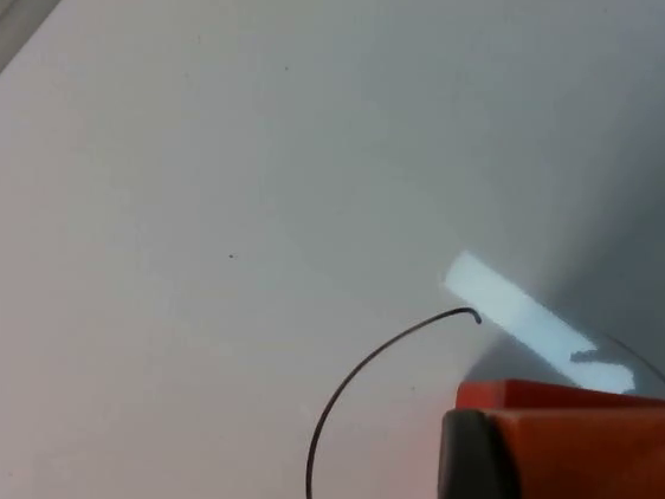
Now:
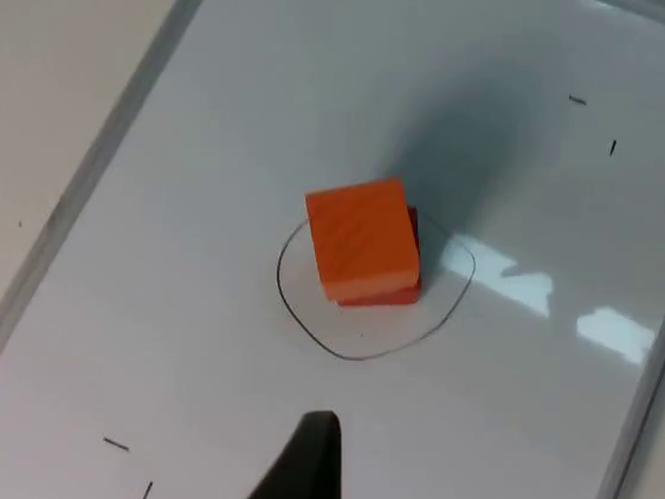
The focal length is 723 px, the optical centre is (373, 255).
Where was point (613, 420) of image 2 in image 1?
out of view
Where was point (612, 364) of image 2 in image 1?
out of view
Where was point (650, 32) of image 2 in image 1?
out of view
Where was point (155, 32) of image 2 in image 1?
out of view
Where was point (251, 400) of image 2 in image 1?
out of view
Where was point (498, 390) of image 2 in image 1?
out of view
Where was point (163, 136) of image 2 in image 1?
[90, 77]
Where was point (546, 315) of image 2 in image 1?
out of view
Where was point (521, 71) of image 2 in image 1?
out of view
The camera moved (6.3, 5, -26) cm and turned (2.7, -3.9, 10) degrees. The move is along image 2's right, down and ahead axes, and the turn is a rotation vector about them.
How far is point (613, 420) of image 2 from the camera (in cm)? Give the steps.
In image 1: out of view, so can't triangulate
Estimated depth ≈ 43.0 cm
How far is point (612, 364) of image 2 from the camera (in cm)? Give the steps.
In image 1: out of view, so can't triangulate
Estimated depth ≈ 43.8 cm
